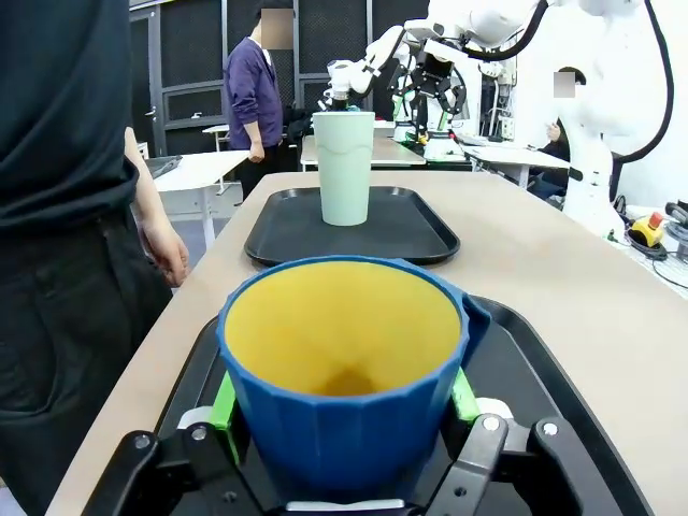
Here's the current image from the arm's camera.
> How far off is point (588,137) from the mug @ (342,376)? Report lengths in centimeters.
About 90.2 centimeters, straight-line.
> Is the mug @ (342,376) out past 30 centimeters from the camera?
No.
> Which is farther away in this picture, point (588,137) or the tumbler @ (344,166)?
Point (588,137) is the more distant one.
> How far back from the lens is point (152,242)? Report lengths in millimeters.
The camera is 525 millimeters from point (152,242).
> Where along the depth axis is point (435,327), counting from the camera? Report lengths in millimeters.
125 millimeters.
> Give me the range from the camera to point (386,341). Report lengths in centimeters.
14.5 centimeters or so.
